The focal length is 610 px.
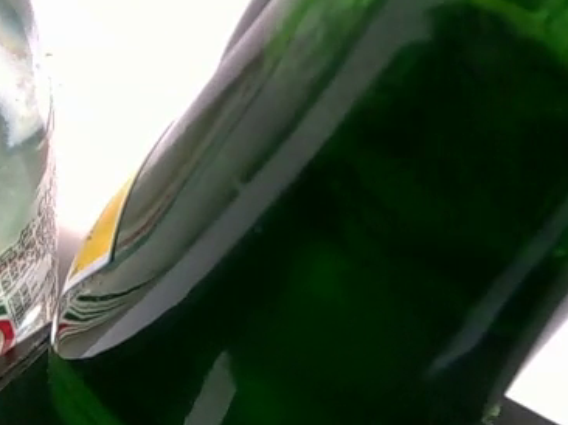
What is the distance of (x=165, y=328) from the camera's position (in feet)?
0.29

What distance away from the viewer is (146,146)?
0.20m

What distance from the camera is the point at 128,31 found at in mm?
221

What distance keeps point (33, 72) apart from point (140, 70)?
36mm

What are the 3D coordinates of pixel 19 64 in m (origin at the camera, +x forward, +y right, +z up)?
(0.200, -0.087, 0.049)

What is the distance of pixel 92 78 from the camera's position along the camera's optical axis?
20.8cm

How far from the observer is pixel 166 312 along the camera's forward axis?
0.288ft

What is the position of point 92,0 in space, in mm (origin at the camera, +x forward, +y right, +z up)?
(221, -69, 76)

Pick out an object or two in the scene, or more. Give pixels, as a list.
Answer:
- leaning green bottle (388,242)

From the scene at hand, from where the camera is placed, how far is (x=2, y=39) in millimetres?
202

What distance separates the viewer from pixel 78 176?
0.628 ft

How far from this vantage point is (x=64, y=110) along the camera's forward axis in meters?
0.20
